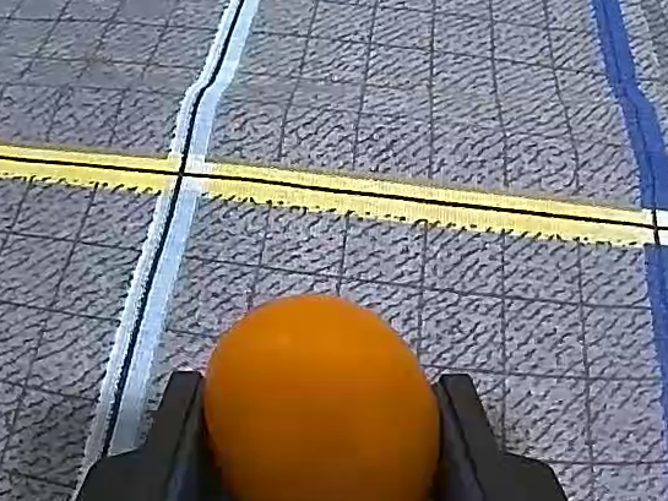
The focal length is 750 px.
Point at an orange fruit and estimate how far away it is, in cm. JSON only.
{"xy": [322, 428], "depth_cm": 9.8}
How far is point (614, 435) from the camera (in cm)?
12.5
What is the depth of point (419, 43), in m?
0.194
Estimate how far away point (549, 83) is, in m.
0.185
